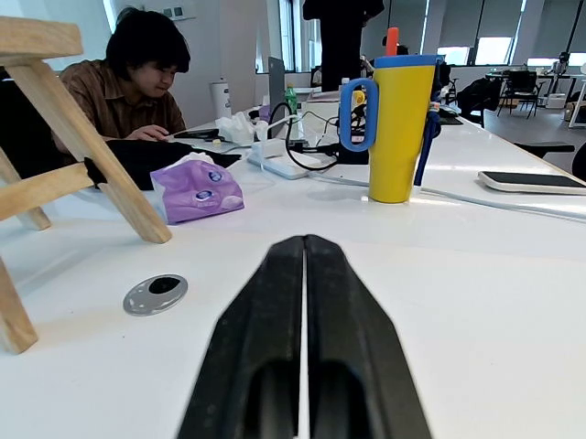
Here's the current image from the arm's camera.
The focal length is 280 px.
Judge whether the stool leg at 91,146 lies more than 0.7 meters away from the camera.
No

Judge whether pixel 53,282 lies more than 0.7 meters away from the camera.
No

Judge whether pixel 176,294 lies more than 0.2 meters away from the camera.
Yes

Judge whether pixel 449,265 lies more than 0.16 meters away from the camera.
Yes

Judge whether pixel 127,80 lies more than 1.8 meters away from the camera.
No

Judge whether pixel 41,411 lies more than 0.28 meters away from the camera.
No

